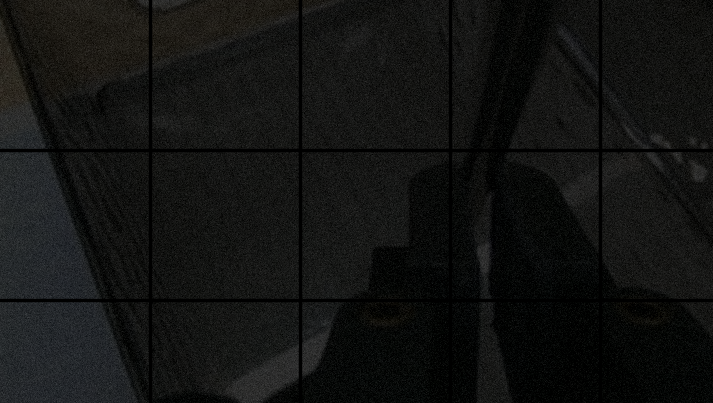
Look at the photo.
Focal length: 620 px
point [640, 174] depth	18.2 centimeters
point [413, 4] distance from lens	28.8 centimeters
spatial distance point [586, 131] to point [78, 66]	20.1 centimeters
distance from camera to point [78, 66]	25.9 centimeters
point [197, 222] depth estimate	25.0 centimeters
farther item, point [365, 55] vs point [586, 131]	point [365, 55]
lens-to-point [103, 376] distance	22.9 centimeters
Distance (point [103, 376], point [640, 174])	19.5 centimeters
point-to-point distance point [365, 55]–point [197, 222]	10.5 centimeters
